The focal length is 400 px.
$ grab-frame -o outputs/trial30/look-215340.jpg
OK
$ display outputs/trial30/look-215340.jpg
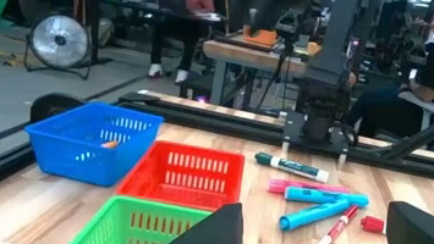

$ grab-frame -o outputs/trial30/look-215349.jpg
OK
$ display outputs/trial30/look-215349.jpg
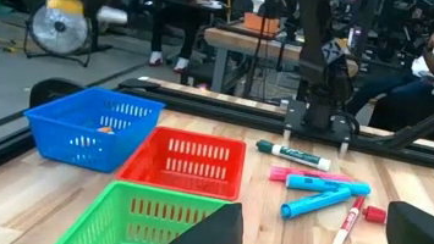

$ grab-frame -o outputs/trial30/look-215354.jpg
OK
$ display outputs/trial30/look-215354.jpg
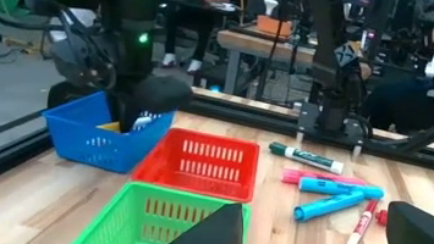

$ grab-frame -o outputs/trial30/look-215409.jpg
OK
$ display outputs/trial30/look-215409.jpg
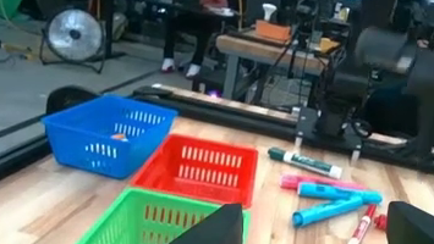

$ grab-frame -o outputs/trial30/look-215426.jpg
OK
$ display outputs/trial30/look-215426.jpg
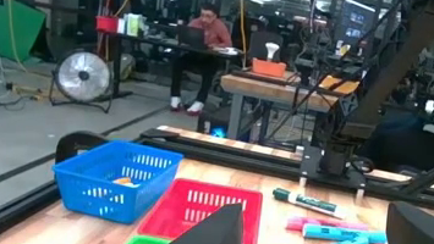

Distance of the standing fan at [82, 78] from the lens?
approximately 156.0 in
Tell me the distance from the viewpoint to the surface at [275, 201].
approximately 24.6 in
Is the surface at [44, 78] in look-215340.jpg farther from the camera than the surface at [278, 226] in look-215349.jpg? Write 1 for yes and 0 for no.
1
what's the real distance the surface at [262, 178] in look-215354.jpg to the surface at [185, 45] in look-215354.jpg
approximately 135.4 in
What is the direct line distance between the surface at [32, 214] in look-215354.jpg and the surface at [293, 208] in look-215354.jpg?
approximately 10.6 in
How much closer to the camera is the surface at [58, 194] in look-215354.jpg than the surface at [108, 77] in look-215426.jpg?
137.8 in
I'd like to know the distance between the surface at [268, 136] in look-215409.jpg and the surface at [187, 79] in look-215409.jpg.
approximately 121.9 in
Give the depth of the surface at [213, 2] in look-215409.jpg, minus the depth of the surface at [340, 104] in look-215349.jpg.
116.8 in
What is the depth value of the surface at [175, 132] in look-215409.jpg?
approximately 27.0 in
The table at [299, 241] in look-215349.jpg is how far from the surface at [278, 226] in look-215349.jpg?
approximately 1.3 in
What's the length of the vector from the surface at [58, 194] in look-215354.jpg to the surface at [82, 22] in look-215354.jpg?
approximately 7.4 in
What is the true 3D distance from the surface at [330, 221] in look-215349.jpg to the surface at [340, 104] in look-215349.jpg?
approximately 11.1 in
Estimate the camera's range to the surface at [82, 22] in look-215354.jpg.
approximately 18.5 in
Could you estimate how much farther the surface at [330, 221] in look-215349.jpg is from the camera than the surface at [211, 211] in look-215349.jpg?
approximately 4.0 in
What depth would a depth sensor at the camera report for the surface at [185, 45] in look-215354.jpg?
approximately 152.5 in
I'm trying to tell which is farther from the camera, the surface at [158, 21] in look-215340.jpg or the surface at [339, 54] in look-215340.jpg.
the surface at [158, 21] in look-215340.jpg
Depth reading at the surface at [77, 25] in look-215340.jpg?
approximately 150.7 in
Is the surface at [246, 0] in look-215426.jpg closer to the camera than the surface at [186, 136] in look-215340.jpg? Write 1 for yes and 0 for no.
0
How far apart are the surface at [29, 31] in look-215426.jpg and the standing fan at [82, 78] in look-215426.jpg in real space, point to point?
approximately 42.6 in
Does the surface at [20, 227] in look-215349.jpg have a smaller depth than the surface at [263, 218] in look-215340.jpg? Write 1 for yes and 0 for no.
1
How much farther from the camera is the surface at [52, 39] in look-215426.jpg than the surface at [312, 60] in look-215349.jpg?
165.6 in
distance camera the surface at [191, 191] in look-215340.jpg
approximately 20.4 in
